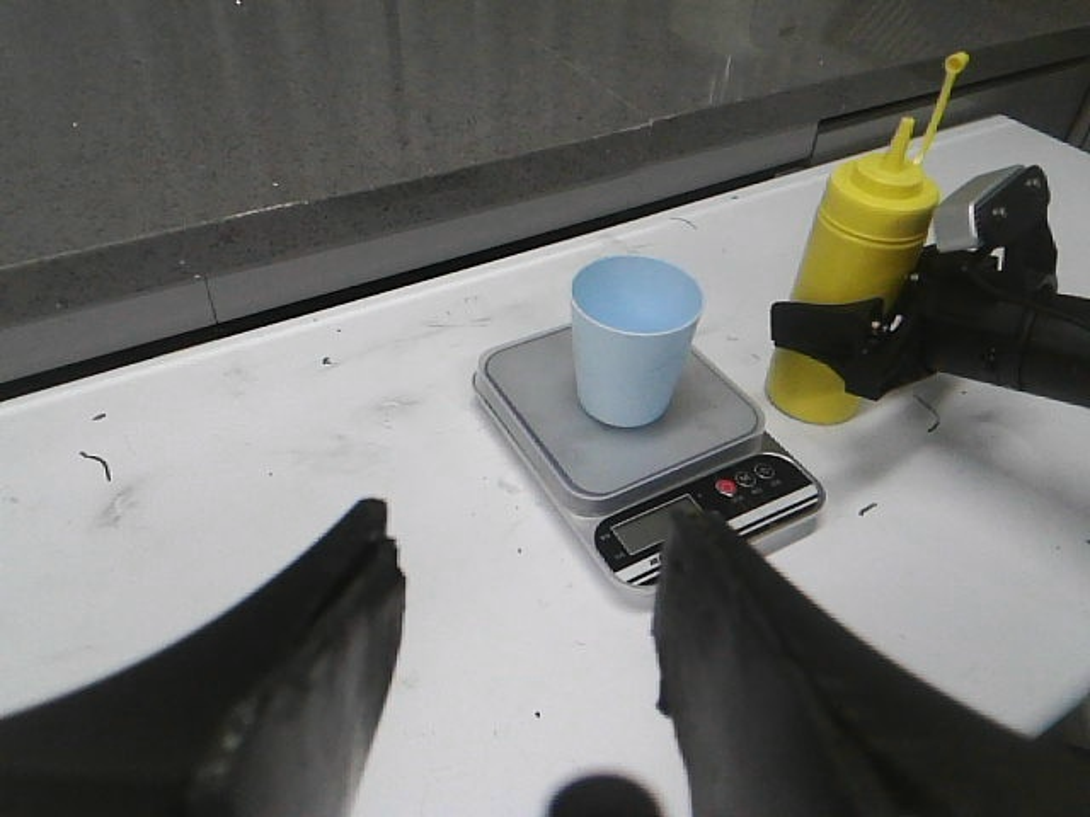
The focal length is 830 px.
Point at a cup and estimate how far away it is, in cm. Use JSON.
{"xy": [637, 305], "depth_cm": 50.7}
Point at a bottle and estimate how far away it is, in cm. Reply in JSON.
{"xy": [869, 234], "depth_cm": 46.3}
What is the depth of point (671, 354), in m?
0.46
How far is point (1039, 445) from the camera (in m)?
0.55
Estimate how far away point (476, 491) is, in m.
0.51
